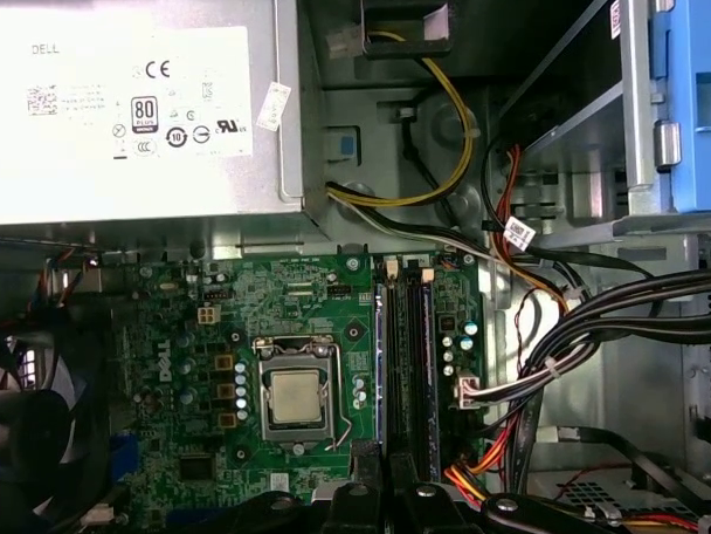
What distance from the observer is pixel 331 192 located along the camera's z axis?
0.917 ft

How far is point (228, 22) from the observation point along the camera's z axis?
153 millimetres

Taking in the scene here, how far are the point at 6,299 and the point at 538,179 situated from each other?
11.71 inches

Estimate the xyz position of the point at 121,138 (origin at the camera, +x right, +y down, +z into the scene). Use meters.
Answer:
(-0.077, -0.042, 0.153)

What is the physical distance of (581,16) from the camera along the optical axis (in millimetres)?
184

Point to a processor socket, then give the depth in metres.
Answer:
(296, 398), 0.285 metres

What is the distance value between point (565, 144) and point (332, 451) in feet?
0.721

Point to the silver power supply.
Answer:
(136, 108)

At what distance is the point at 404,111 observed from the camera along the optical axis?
29.7cm

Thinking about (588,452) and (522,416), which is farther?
(588,452)

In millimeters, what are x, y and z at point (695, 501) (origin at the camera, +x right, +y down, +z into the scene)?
(178, 123, 239)

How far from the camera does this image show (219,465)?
29.0 cm

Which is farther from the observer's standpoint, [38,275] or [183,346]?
[183,346]

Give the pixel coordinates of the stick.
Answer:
(380, 365)

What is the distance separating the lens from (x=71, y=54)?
153 millimetres

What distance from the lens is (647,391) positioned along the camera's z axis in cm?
30.9

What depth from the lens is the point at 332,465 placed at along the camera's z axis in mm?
290

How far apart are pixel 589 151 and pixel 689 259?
0.083m

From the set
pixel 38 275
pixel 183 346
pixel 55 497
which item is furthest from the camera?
pixel 183 346

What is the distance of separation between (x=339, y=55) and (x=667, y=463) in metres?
0.325
